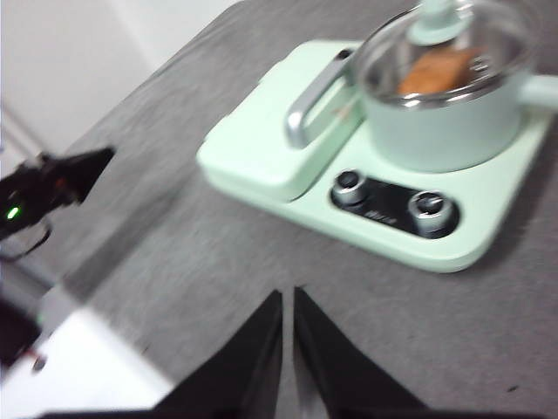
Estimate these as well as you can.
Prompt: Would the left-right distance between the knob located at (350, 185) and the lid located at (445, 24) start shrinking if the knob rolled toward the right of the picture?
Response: yes

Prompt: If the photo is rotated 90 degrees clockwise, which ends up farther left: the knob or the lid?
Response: the knob

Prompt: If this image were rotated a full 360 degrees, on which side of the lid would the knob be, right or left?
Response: left

